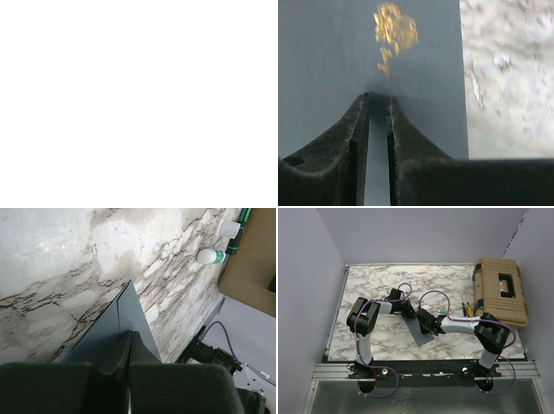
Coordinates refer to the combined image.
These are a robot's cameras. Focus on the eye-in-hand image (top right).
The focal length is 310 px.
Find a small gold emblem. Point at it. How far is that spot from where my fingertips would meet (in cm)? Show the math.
Where the fingertips would meet: pixel (380, 105), depth ~ 14.9 cm
Small gold emblem: pixel (394, 32), depth ~ 14.3 cm
Ahead = object depth - fingertip depth = 14.3 - 14.9 = -0.6 cm
Right of the fingertips ~ 0.7 cm
Down from the fingertips ~ -3.5 cm
Distance = sqrt(ahead**2 + right**2 + down**2) = sqrt((-0.6)**2 + 0.7**2 + (-3.5)**2) = 3.6 cm
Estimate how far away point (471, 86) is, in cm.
14.7
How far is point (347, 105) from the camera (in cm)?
15.7
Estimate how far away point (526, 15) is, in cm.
13.5
